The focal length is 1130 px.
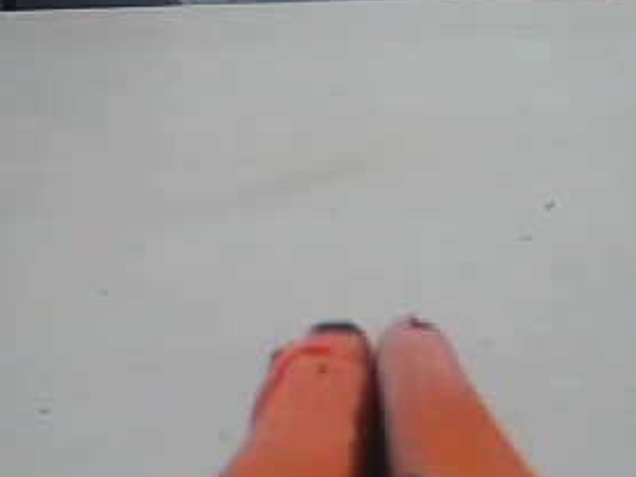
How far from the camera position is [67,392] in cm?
41.0

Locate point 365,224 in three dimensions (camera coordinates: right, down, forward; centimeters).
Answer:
(2.0, -0.6, 48.1)

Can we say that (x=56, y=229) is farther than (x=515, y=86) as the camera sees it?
No

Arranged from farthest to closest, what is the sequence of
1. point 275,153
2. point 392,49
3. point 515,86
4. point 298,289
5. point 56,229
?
point 392,49 > point 515,86 > point 275,153 > point 56,229 > point 298,289

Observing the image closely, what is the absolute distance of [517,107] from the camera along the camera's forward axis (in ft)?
1.826

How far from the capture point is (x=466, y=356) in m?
0.411

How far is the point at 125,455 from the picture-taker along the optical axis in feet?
1.258

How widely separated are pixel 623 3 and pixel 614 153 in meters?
0.172

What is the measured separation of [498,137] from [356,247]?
0.110m

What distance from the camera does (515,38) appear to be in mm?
622

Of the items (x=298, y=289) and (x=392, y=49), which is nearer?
(x=298, y=289)

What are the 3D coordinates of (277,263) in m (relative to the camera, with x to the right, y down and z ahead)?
(-0.016, 0.010, 0.462)

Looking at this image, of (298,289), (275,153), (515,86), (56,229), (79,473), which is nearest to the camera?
(79,473)

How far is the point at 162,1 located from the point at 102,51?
0.163 m

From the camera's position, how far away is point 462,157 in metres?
0.521

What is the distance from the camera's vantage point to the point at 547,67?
1.932 ft

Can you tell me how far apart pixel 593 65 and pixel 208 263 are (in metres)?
0.248

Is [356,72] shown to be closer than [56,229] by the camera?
No

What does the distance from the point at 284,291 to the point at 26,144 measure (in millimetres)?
178

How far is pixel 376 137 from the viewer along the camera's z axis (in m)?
0.541

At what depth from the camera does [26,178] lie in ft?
1.732

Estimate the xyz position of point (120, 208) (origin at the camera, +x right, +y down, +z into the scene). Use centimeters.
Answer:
(-8.6, -1.4, 50.4)
